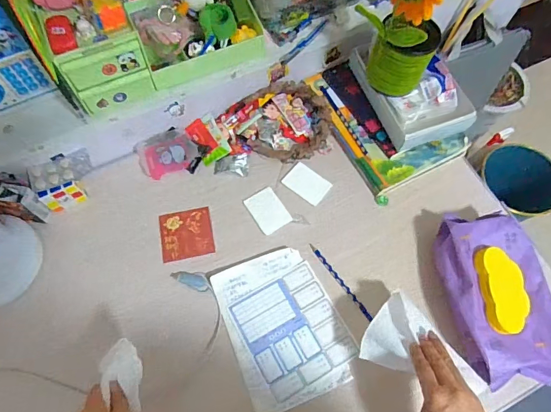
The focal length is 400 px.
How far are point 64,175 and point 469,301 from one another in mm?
615

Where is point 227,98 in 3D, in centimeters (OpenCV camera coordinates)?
(-8.3, -18.5, 68.1)

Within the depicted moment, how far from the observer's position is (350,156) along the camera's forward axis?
682 millimetres

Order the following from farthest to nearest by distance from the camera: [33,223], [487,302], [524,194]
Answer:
1. [524,194]
2. [33,223]
3. [487,302]

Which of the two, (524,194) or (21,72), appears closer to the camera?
(21,72)

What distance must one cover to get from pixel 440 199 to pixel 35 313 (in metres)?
0.653

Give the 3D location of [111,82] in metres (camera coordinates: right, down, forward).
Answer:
(-0.224, -0.170, 0.544)

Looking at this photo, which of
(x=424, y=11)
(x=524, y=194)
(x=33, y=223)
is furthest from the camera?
(x=524, y=194)

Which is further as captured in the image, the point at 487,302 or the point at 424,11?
the point at 487,302

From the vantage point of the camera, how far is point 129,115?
2.018 feet

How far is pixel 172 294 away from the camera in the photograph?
0.594 meters

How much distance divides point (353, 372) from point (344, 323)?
6.6 centimetres

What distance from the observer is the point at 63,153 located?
24.27 inches

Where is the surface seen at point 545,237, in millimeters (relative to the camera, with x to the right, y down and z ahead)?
(1050, 124, 1560)

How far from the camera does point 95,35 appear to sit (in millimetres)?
499

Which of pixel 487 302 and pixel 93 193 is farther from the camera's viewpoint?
pixel 93 193

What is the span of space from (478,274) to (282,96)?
1.379ft

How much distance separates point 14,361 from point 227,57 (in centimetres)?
53.1

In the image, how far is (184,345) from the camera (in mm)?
570

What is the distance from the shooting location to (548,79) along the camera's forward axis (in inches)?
74.92

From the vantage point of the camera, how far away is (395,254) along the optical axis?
24.72 inches

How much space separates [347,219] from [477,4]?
0.494 meters

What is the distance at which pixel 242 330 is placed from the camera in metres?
0.575
